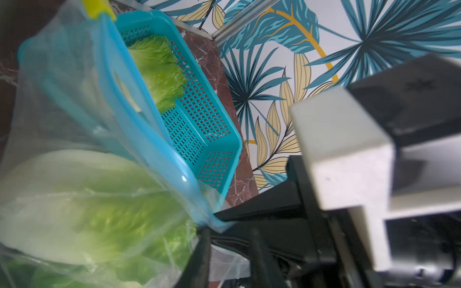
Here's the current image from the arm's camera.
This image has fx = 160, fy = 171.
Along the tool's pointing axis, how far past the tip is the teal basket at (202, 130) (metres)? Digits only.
0.378
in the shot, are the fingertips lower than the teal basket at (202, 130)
yes
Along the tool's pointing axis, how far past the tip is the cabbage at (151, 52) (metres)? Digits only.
0.283
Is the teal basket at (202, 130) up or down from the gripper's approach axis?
down
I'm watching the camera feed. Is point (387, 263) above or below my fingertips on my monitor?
below
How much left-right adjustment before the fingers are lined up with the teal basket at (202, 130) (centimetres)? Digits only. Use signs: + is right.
-8.1
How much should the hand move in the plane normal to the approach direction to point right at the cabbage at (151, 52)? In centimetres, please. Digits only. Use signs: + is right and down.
-14.9, -9.4
